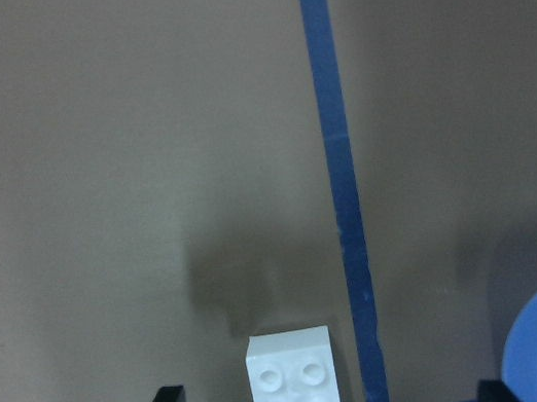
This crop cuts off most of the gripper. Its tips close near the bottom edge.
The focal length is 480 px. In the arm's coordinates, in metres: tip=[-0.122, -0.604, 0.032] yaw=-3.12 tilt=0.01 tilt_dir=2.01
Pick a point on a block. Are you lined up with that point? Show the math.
Block: pixel (296, 379)
Going straight down, the gripper lands at: (324, 373)
Offset right in the picture ≈ -0.011 m
Offset up in the picture ≈ -0.002 m
Picture right, in the arm's axes = (cos(yaw), sin(yaw)) = (cos(-3.12), sin(-3.12)) = (-1.000, -0.022)
Picture up, in the arm's axes = (-sin(yaw), cos(yaw)) = (0.022, -1.000)
Move = offset right · picture right + offset up · picture up = -0.011 · (-1.000, -0.022) + (-0.002) · (0.022, -1.000) = (0.011, 0.002) m
New position = tip + move = (-0.122, -0.604) + (0.011, 0.002) = (-0.111, -0.602) m
Distance to move = √(0.011² + 0.002²) = 0.011 m
Lined up (within 0.02 m)? 0.011 < 0.02, so yes
